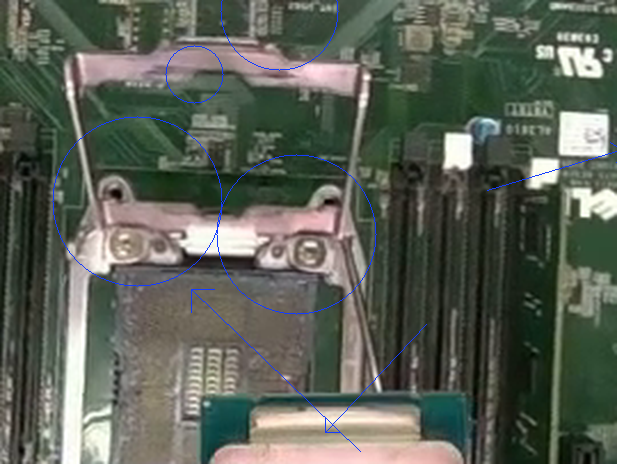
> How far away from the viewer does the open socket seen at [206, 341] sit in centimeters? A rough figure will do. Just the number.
23
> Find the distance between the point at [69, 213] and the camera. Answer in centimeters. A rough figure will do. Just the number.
23
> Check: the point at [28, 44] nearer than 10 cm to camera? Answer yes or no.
no
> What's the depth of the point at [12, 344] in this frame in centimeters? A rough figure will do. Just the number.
23
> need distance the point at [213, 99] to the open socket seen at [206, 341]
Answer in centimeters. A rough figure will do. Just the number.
6
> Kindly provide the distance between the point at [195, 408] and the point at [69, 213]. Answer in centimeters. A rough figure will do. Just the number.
6
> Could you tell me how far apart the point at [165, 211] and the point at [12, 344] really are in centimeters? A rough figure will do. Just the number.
6
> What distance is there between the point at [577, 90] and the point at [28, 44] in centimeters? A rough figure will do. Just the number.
14
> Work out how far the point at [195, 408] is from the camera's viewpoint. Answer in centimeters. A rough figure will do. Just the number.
23
